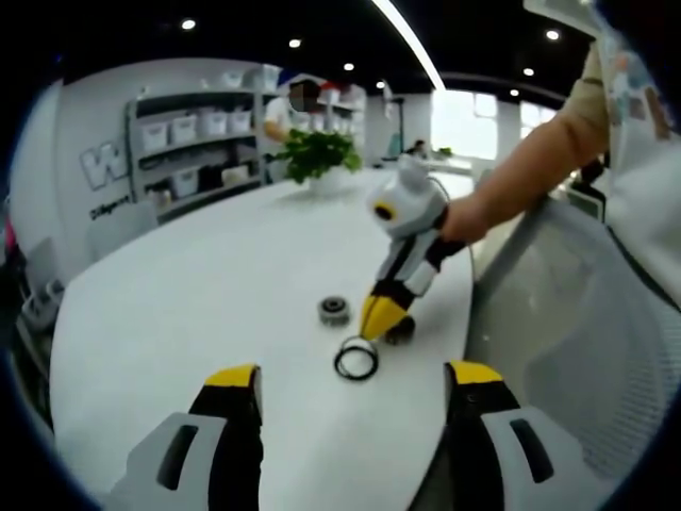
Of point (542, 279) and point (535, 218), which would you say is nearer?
point (542, 279)

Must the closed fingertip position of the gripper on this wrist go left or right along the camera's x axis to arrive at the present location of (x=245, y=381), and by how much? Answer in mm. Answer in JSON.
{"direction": "left", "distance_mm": 51}

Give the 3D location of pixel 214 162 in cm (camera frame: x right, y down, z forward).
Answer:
(-155.2, -114.5, 209.7)

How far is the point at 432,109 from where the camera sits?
13.003 ft

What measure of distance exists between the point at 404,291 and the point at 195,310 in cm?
32.3

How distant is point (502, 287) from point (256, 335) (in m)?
0.36

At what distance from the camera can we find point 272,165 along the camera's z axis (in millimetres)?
1373

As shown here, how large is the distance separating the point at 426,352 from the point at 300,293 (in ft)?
0.67

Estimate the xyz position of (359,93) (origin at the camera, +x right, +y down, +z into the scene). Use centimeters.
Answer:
(21.1, -346.8, 372.3)

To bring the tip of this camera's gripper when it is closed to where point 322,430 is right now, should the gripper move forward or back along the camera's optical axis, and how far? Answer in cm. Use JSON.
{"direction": "forward", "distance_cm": 4.4}

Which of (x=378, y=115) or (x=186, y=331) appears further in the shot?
(x=378, y=115)

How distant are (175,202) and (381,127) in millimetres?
4186

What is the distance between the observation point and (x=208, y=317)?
11.38 inches

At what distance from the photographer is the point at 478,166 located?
4039 millimetres

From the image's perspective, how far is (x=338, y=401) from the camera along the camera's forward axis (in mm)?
187

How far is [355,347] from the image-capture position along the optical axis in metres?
0.24

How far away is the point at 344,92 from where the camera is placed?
3451 mm

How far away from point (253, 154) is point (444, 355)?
120.46 inches

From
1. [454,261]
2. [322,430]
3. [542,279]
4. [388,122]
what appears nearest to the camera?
[322,430]

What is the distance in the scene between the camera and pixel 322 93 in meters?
2.89

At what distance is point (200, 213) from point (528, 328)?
3.856ft

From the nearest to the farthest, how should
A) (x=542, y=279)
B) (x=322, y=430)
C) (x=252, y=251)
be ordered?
(x=322, y=430) < (x=542, y=279) < (x=252, y=251)

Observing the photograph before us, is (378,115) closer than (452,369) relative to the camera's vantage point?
No

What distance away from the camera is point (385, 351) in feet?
0.78

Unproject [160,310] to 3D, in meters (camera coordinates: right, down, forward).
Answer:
(-0.341, 0.088, 0.296)

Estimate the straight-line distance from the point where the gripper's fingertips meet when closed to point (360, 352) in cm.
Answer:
13.3

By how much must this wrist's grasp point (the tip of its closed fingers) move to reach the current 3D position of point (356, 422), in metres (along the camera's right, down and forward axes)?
(0.004, 0.086, 0.051)
